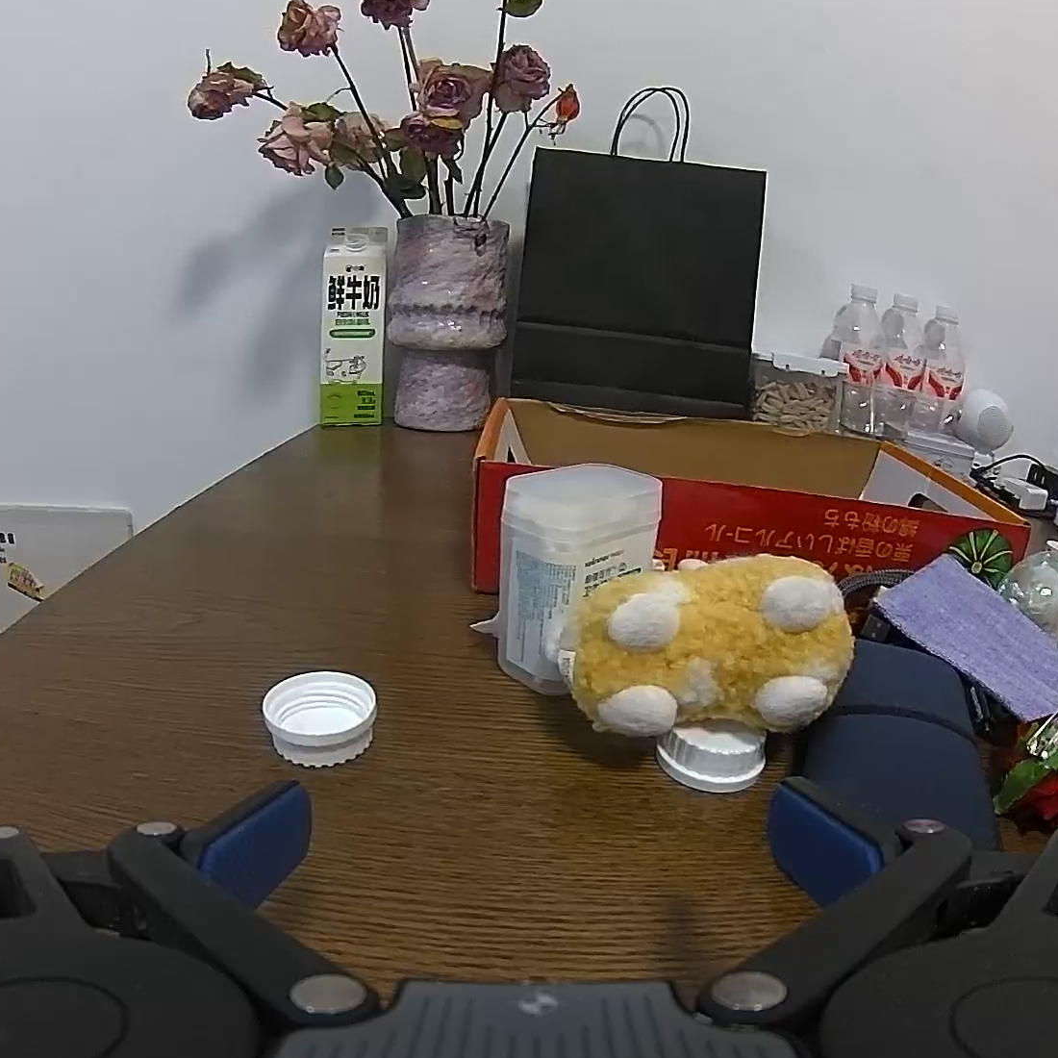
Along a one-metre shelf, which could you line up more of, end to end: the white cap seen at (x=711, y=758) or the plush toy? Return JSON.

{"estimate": "the white cap"}

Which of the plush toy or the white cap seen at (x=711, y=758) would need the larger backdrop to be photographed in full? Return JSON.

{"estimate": "the plush toy"}

